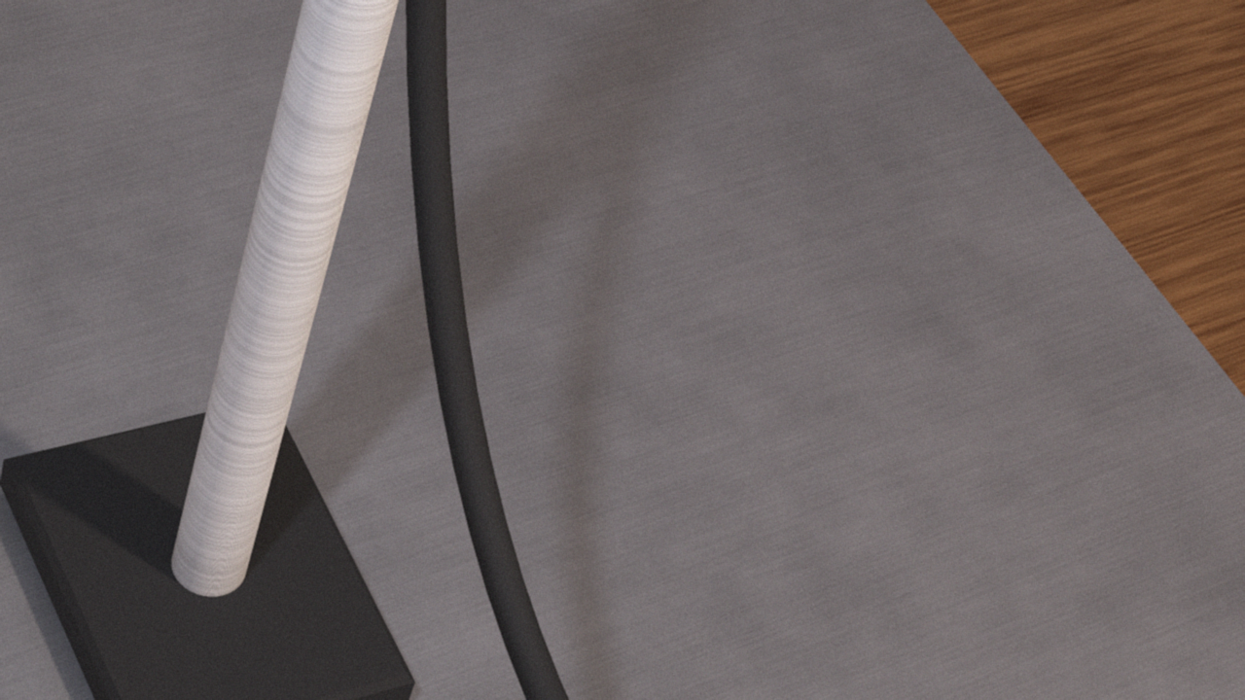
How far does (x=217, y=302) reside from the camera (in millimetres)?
924

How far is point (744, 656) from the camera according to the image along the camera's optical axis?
2.919ft

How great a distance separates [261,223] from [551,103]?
282mm

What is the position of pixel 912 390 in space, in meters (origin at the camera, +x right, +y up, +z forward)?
(0.087, -0.012, 0.968)

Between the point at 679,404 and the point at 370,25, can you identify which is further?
the point at 679,404

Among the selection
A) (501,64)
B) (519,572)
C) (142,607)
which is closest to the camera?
(519,572)

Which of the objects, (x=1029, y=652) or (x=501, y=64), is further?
(x=501, y=64)

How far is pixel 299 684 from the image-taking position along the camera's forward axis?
831 mm

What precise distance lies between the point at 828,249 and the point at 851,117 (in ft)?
0.197

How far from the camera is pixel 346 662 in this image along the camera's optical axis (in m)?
0.838

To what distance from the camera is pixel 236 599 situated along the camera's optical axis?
0.843 metres

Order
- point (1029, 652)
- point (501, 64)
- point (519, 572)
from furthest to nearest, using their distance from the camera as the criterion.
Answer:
point (501, 64), point (1029, 652), point (519, 572)

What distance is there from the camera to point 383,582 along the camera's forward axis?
0.876 meters

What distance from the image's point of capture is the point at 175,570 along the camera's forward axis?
84.1 cm

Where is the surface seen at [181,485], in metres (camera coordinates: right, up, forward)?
(-0.118, -0.036, 0.861)

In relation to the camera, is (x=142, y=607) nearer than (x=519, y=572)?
No

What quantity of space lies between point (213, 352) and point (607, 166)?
0.150 m

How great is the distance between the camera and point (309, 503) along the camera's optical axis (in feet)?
2.848

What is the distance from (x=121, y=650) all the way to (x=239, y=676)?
3.1 centimetres

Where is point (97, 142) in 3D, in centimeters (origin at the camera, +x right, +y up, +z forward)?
(-15.5, 6.1, 95.1)

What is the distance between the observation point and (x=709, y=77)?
1.032m

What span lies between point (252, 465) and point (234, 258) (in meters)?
0.149

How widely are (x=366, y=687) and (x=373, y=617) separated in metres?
0.022
